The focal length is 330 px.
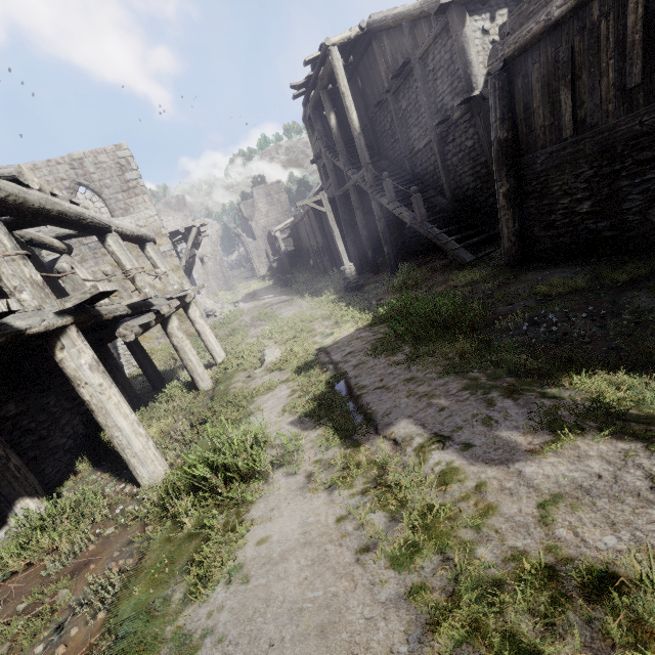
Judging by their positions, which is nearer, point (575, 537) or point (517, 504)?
point (575, 537)

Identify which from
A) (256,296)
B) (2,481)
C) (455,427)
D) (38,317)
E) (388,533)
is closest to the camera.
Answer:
(388,533)

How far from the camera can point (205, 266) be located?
26.6 meters

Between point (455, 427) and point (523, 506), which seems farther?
point (455, 427)

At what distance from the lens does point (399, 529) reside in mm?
2305

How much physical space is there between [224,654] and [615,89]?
9.12 metres

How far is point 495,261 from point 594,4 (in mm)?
5605

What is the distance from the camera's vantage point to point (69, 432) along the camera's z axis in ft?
22.2

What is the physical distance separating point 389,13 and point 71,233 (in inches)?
580

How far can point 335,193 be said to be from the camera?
65.2 ft

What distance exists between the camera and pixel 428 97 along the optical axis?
511 inches

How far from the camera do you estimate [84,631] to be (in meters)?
2.81

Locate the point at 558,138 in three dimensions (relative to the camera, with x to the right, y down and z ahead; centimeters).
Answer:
(489, -400, 693)

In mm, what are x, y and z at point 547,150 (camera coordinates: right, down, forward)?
(4823, -3879, 7195)

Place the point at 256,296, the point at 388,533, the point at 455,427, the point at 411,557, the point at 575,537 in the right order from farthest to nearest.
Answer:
the point at 256,296
the point at 455,427
the point at 388,533
the point at 411,557
the point at 575,537

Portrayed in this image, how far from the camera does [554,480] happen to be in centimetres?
226

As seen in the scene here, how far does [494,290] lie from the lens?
790 cm

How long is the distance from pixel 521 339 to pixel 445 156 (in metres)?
11.1

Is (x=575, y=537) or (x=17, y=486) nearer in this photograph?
(x=575, y=537)

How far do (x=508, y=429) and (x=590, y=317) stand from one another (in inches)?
123

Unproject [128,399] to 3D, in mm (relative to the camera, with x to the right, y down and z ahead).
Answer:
(-5546, 2010, 9125)

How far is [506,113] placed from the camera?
7.73 metres

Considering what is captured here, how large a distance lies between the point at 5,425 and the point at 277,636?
6.40m
